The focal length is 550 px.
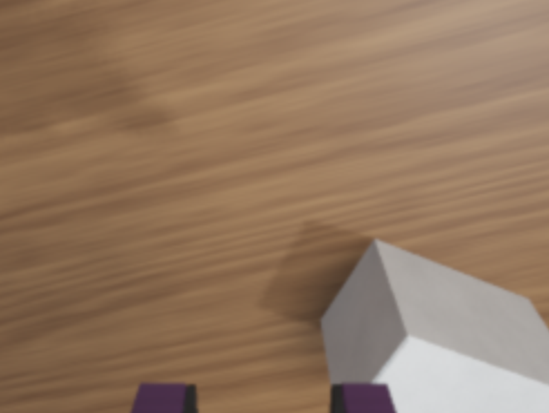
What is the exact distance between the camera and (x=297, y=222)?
8.21 inches

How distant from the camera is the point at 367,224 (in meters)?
0.210

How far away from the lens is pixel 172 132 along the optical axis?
18.7cm

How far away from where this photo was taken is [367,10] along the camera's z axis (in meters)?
0.167

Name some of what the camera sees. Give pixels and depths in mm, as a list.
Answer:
- box (454, 362): 178 mm

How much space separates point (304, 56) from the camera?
0.572 ft

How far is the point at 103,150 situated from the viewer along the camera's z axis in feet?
0.621

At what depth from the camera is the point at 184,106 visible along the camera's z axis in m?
0.182
